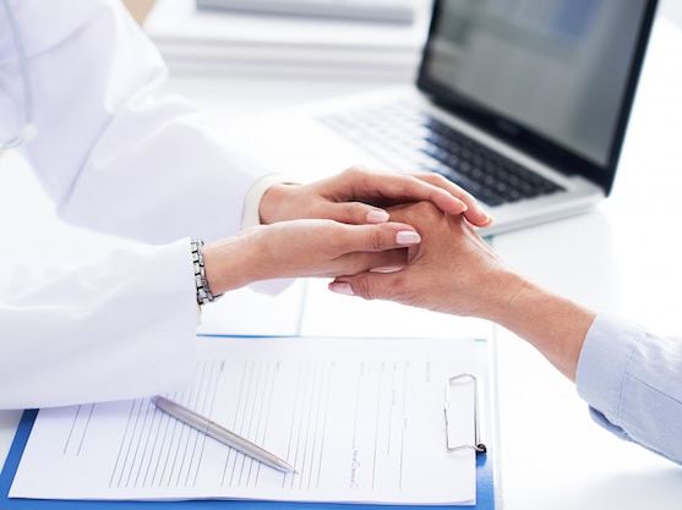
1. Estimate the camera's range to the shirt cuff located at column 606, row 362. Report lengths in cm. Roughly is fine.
That's 92 centimeters.
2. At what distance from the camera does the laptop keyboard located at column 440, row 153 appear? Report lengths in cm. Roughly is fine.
Looks like 124 centimeters.
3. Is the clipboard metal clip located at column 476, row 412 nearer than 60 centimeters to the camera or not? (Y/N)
N
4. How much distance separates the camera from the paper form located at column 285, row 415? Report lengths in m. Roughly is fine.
It's 0.93 meters away.
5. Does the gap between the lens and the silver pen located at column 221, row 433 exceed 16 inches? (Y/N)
Y
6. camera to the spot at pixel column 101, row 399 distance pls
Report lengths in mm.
Its depth is about 936 millimeters.
